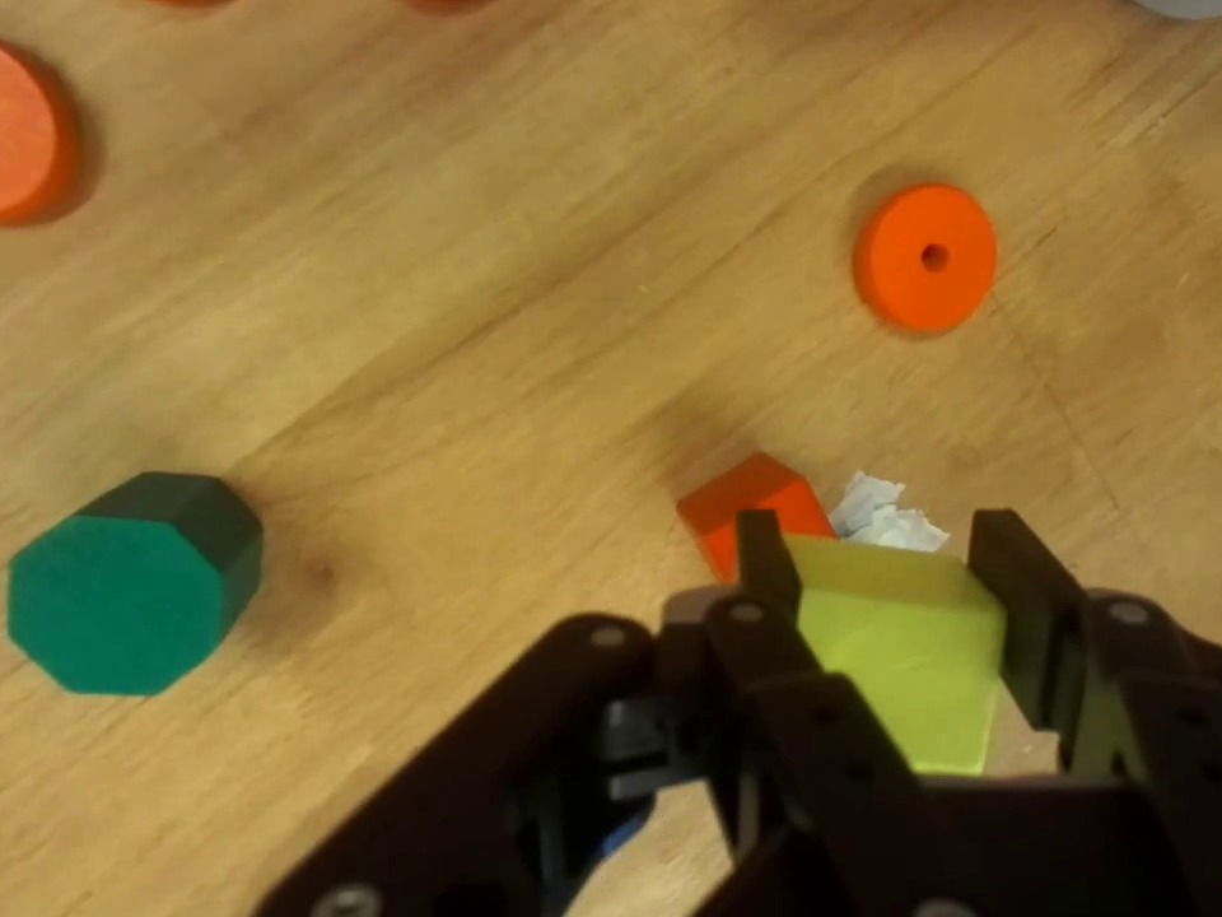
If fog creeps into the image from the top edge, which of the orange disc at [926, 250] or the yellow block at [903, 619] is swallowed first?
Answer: The orange disc.
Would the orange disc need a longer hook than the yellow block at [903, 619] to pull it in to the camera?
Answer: Yes.
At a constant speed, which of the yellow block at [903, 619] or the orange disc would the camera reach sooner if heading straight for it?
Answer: The yellow block.
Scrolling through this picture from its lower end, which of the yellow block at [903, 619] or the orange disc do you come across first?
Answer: The yellow block.
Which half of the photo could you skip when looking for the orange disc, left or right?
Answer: Left.
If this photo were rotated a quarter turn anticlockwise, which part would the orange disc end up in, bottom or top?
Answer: Top.
